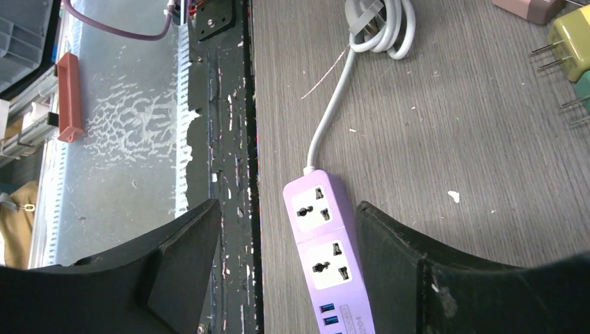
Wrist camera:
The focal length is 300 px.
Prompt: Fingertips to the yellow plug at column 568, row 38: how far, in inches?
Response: The gap is 8.4 in.

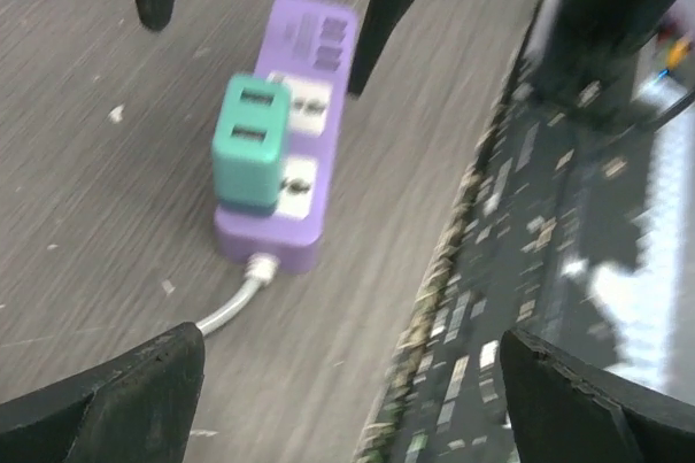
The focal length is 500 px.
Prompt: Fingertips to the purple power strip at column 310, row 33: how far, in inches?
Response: The gap is 8.0 in.

